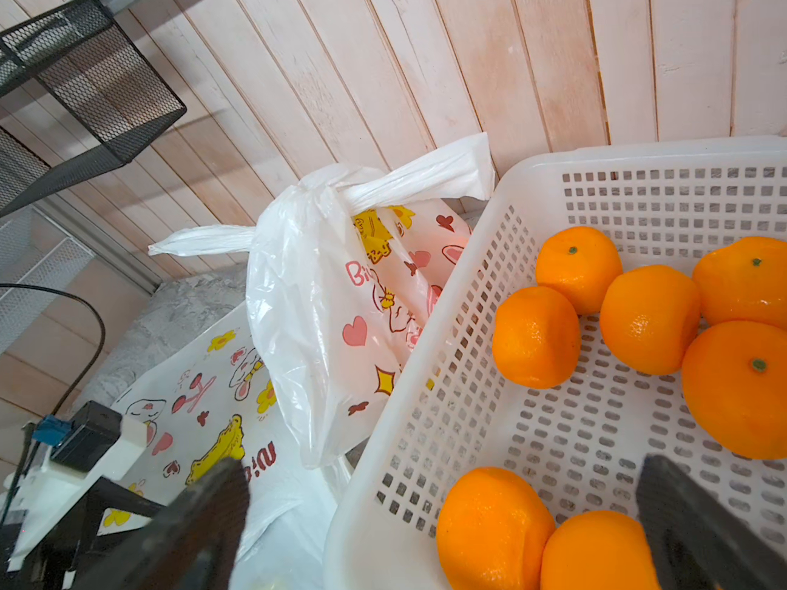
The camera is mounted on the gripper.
How much do the fingers need to go left or right to get in line with the knot at [327, 187]?
Answer:
left by 10.3 cm
At what distance from the camera does the knot at [327, 187] appear?
Answer:
approximately 34.5 cm
